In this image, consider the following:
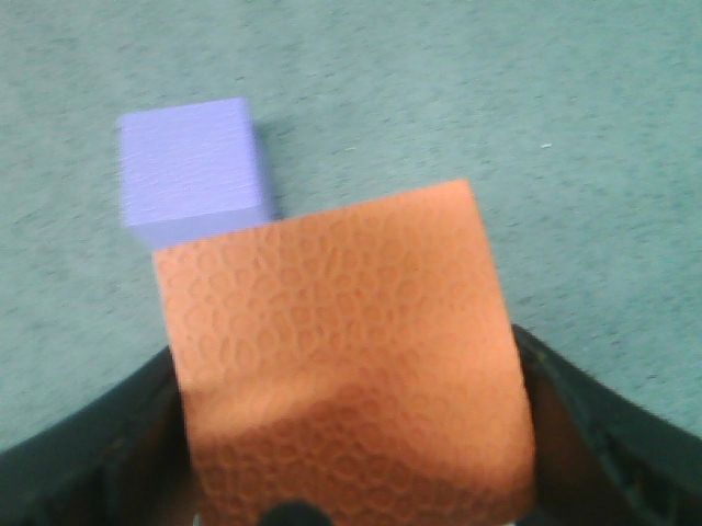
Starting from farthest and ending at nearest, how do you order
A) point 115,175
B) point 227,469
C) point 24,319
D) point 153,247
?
point 115,175 → point 24,319 → point 153,247 → point 227,469

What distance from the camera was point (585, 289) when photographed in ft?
0.925

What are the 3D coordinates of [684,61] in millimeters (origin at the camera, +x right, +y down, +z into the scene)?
(203, -108, 330)

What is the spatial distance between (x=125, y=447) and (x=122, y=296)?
0.233 metres

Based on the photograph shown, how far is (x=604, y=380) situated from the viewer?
266 millimetres

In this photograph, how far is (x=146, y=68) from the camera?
0.338 m

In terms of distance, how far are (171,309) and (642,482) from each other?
0.237 feet

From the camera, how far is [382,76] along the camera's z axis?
0.332 metres

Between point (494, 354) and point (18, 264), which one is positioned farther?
point (18, 264)

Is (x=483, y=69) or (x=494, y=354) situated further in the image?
(x=483, y=69)

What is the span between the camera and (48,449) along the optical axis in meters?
0.069

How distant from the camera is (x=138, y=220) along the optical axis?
237mm

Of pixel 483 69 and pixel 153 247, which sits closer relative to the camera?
pixel 153 247

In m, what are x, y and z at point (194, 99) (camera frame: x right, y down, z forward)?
(-0.096, -0.085, 0.329)

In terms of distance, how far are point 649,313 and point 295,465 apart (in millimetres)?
248

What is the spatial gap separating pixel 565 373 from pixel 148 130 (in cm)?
22.3

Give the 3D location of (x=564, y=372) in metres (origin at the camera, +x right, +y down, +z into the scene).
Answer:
(0.035, 0.022, 0.089)

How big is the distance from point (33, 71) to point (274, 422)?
1.124 ft

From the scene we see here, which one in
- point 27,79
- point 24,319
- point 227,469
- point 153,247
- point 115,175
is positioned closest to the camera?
point 227,469

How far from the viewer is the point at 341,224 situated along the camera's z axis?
0.311 ft

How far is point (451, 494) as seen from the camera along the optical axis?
0.288ft

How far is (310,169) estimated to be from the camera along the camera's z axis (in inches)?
12.18
